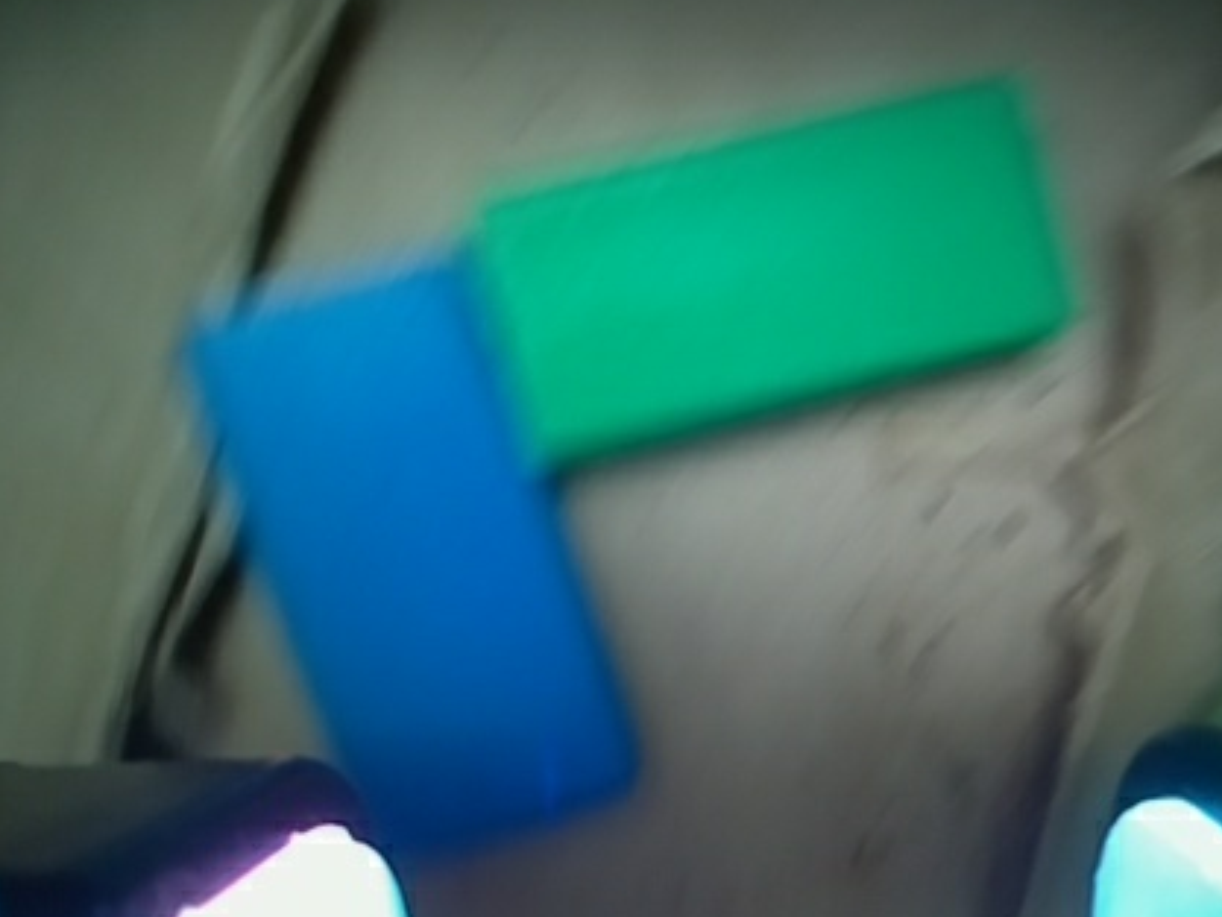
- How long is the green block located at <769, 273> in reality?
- about 6.0 cm
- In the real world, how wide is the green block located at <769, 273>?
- about 2.8 cm
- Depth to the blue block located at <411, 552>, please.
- about 9.5 cm
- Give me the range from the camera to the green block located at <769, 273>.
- about 9.8 cm
